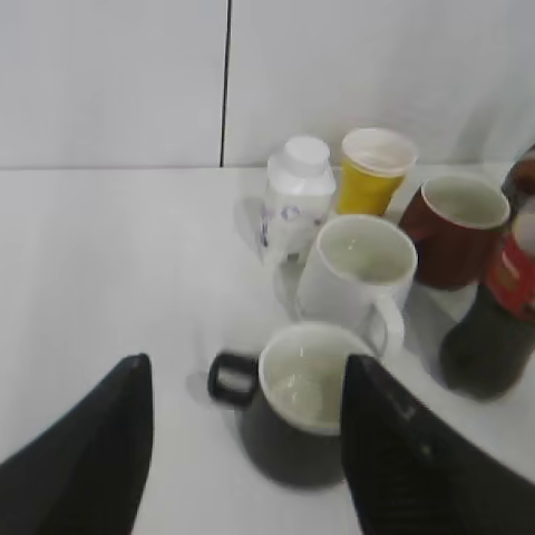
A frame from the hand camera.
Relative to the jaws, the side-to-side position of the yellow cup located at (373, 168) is 4.9 in right.
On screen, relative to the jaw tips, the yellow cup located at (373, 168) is higher.
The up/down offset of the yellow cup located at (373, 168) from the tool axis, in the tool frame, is 1.5 in down.
